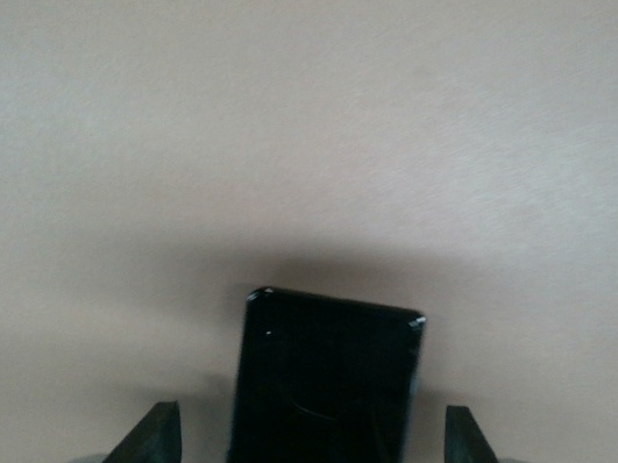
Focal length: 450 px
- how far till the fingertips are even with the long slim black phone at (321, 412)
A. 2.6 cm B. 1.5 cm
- B.
